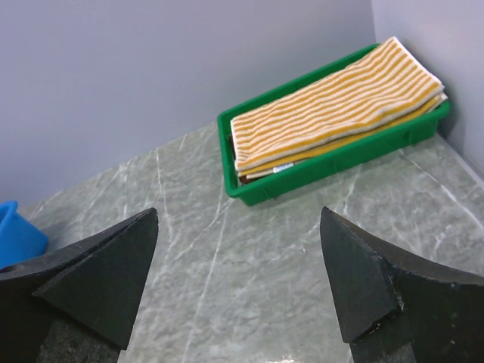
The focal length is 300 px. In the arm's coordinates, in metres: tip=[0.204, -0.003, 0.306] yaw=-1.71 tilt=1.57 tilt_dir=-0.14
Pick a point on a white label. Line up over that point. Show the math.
White label: pixel (280, 168)
Where the gripper would land: (345, 339)
Error right in the picture ≈ -0.050 m
Error up in the picture ≈ 0.260 m
Picture right, in the arm's axes = (cos(yaw), sin(yaw)) = (cos(-1.71), sin(-1.71)) = (-0.139, -0.990)
Picture up, in the arm's axes = (-sin(yaw), cos(yaw)) = (0.990, -0.139)
Move = error right × picture right + error up × picture up = -0.050 × (-0.139, -0.990) + 0.260 × (0.990, -0.139) = (0.264, 0.013) m
Target = tip + move = (0.204, -0.003) + (0.264, 0.013) = (0.468, 0.010) m
Distance to move = √(0.264² + 0.013²) = 0.264 m
Already lined up (within 0.02 m)? 0.264 ≥ 0.02, so no
